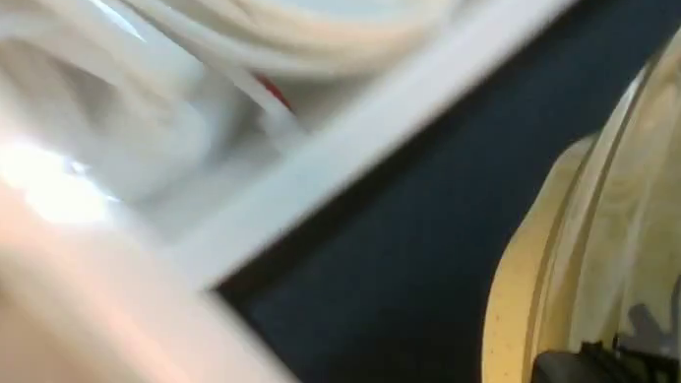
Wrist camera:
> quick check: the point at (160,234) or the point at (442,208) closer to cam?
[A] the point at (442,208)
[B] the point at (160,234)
B
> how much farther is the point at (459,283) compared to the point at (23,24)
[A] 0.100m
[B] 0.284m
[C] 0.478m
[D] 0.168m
A
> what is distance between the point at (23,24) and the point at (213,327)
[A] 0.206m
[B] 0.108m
B
